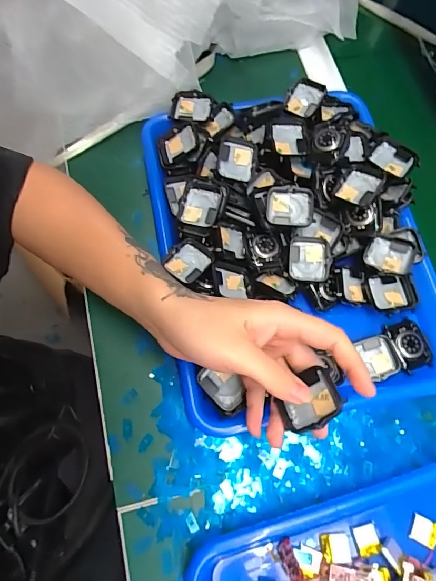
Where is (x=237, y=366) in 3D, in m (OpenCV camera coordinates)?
(0.012, 0.049, 0.252)

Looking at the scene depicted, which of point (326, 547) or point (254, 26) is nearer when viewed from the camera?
point (326, 547)

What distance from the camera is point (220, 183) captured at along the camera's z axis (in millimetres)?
367

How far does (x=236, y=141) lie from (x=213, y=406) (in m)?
0.245

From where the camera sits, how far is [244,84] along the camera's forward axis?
48.7 centimetres

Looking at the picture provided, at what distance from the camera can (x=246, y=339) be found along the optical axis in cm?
25.5

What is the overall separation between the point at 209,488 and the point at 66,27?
459 mm

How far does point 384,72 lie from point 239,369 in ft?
1.647

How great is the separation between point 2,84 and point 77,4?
11.4 centimetres

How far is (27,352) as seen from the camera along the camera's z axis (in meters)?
0.496

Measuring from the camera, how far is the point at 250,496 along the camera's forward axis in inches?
12.76

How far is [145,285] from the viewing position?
28.4 cm

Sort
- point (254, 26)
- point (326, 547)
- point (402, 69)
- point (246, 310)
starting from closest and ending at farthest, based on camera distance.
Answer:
point (246, 310) → point (326, 547) → point (254, 26) → point (402, 69)

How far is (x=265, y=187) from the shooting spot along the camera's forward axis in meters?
0.369

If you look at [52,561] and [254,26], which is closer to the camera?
[52,561]

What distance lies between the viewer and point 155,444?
13.30 inches

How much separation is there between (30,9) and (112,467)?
1.449ft

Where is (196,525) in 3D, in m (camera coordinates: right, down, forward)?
(-0.018, 0.192, 0.318)

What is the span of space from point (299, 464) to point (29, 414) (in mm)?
270

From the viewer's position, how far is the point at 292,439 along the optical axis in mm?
332

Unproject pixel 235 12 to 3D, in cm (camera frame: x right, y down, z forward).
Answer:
(1.8, -29.8, 41.6)

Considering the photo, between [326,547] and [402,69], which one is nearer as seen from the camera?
[326,547]

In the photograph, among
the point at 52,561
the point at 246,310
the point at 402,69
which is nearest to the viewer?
the point at 246,310
